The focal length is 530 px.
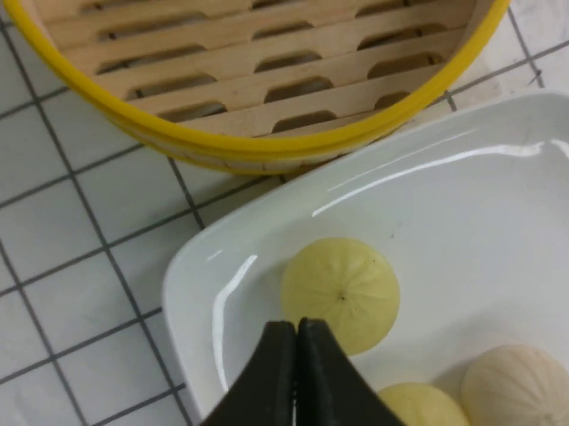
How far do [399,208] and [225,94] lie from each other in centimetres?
10.3

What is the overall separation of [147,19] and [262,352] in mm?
189

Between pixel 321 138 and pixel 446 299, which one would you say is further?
pixel 446 299

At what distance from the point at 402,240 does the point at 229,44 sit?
12.7 cm

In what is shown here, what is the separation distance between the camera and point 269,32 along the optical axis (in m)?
0.25

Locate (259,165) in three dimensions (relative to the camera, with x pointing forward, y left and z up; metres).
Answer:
(0.230, 0.011, 0.020)

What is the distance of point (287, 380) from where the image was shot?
0.09 metres

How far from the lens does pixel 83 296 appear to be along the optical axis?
0.874 ft

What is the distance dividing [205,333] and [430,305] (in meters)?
0.11

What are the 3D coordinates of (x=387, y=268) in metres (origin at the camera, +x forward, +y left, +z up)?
(0.242, -0.047, -0.025)

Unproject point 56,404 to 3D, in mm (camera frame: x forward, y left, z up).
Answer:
(264, 114, -96)

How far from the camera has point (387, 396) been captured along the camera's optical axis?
248 mm

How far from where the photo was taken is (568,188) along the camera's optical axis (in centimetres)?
27.7

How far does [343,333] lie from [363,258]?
34mm

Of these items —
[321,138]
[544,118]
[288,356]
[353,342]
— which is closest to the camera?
[288,356]

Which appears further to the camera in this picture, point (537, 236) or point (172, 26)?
point (537, 236)

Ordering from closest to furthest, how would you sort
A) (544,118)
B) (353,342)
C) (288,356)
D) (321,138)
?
(288,356) < (321,138) < (353,342) < (544,118)

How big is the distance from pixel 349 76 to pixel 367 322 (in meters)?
0.11

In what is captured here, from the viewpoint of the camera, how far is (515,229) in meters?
0.28

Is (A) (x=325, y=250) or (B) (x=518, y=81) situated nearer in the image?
(A) (x=325, y=250)

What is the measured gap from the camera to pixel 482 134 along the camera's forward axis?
270 mm

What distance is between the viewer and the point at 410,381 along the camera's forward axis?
0.27 metres

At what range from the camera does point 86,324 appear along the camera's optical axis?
0.27 m
